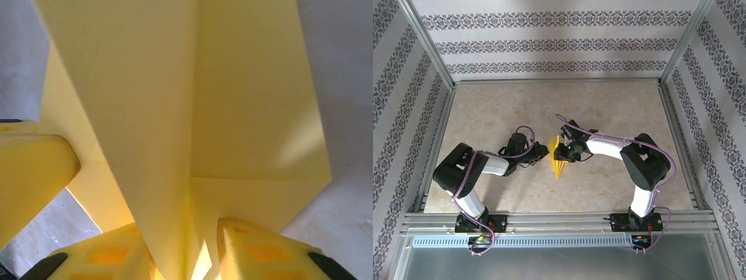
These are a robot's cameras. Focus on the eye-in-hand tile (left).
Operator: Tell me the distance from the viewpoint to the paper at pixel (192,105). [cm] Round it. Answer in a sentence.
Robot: Along the camera's viewing axis, the paper at pixel (192,105) is 8cm out.
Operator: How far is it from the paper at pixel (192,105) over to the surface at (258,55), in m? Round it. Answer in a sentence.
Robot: The vector from the paper at pixel (192,105) to the surface at (258,55) has a length of 0.03m.
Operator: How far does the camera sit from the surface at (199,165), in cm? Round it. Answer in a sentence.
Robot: Looking through the camera, the surface at (199,165) is about 9cm away.
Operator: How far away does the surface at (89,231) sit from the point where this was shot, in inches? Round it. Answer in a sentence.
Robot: From where the picture was taken, the surface at (89,231) is about 7in away.
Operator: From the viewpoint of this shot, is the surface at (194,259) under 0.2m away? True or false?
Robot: True
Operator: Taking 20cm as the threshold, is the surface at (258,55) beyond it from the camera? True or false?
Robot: False
